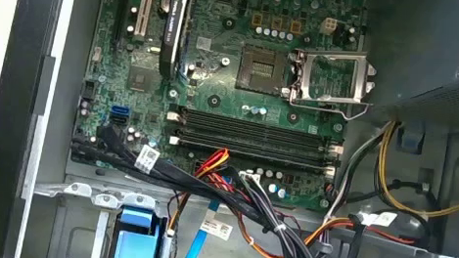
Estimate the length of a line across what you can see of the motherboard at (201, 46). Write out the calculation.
True size ~ 24.9 cm
Opposite edges: (99, 16), (363, 94)
Size in pixels = sqrt((363 - 99)**2 + (94 - 16)**2) = 275 px
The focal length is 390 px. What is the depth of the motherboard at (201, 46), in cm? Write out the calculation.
Depth = focal length * true size / size in pixels = 390 * 24.9 / 275 = 35.3 cm
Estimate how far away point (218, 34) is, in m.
0.364
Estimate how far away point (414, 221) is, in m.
0.348
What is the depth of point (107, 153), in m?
0.305
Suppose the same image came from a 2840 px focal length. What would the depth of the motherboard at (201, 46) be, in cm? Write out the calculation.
Depth = focal length * true size / size in pixels = 2840 * 24.9 / 275 = 257.1 cm
